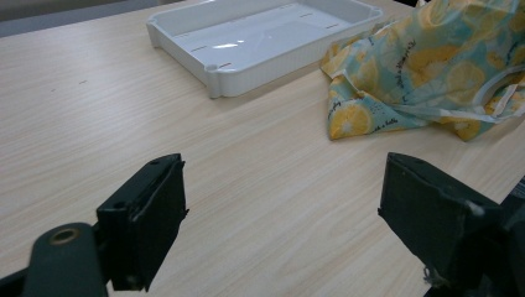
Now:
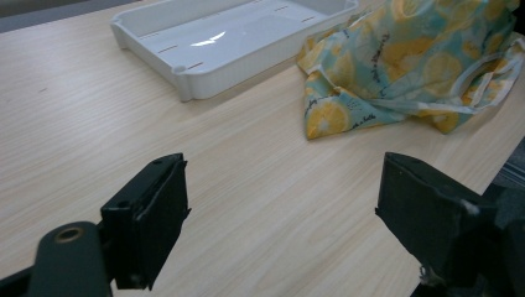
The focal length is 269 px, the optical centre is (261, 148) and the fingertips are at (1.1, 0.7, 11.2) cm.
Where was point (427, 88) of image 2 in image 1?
[450, 96]
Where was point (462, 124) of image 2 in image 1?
[484, 132]
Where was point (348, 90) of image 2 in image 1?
[371, 95]
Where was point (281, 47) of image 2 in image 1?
[306, 52]
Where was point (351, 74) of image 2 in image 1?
[374, 80]
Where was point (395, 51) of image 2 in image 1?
[420, 58]
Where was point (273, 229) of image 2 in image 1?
[296, 220]
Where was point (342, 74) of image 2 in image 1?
[366, 79]
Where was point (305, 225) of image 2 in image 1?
[327, 218]
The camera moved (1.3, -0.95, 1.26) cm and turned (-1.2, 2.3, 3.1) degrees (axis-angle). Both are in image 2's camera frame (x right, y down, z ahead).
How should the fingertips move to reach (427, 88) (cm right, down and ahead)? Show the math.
In image 1: (450, 96)
Lens distortion: small
Corrected for the turn = (450, 96) rotated by (1.2, -2.3, -3.1) degrees = (432, 82)
Disparity in y = 82 - 88 = -6 px, too small to triangulate
Depth ~ 27.1 cm
Right of the camera ~ 17.0 cm
Down from the camera ~ -6.1 cm
Offset = (right, down, depth) - fingertips = (17.0, -6.1, 27.1) - (1.1, 0.7, 11.2) = (15.9, -6.8, 15.9) cm
Is that point where the fingertips would close? no
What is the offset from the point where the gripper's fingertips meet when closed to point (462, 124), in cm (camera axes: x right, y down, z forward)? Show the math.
In image 1: (484, 132)
Lens distortion: small
Corrected for the turn = (484, 132) rotated by (1.2, -2.3, -3.1) degrees = (465, 116)
Disparity in y = 116 - 124 = -8 px, too small to triangulate
Depth ~ 26.6 cm
Right of the camera ~ 20.2 cm
Down from the camera ~ -2.4 cm
Offset = (right, down, depth) - fingertips = (20.2, -2.4, 26.6) - (1.1, 0.7, 11.2) = (19.1, -3.1, 15.4) cm
Is that point where the fingertips would close? no
